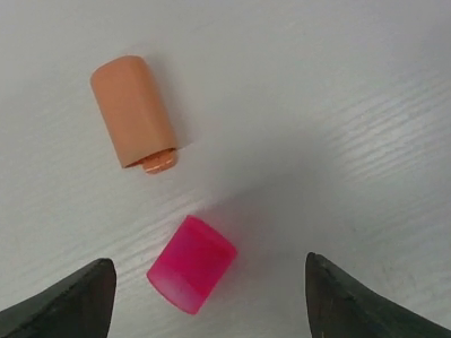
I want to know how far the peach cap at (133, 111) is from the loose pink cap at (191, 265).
2.5 inches.
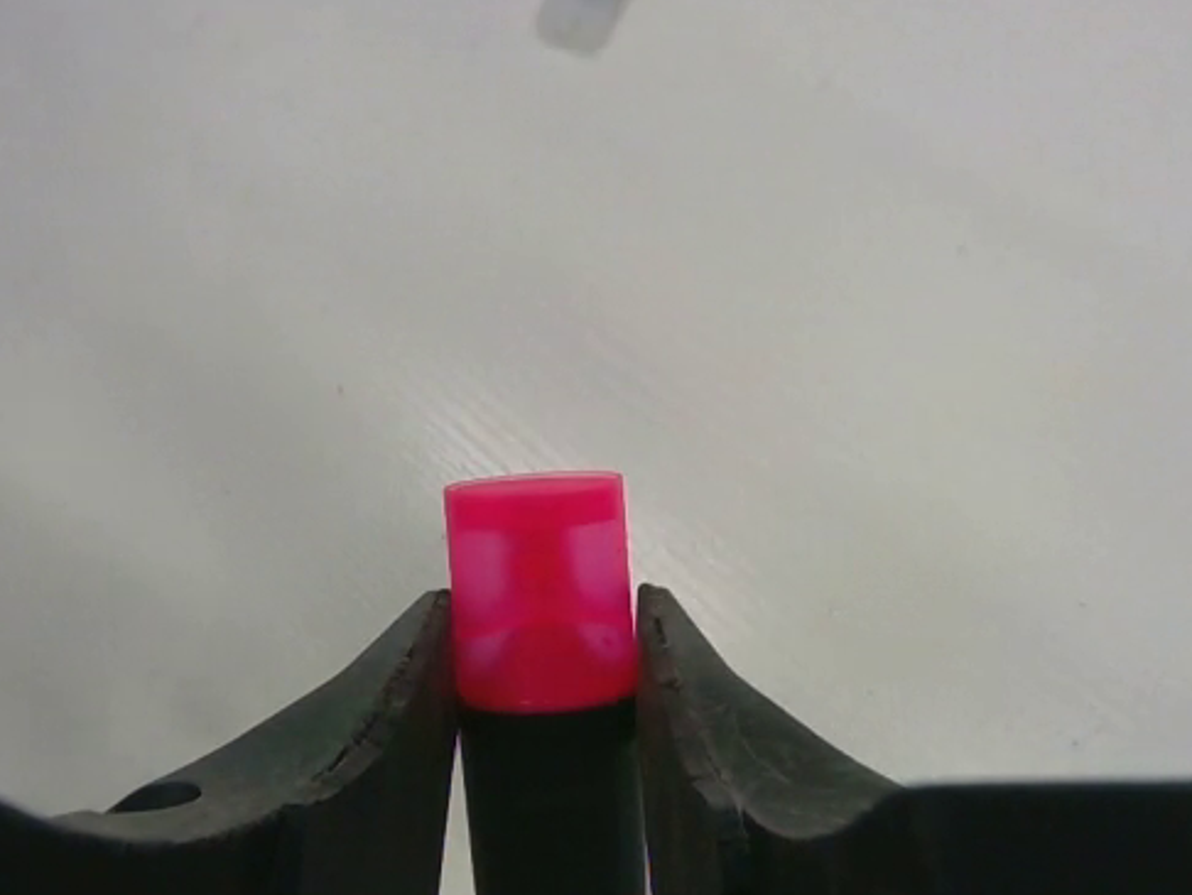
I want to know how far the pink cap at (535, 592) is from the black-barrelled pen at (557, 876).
1.7 inches.
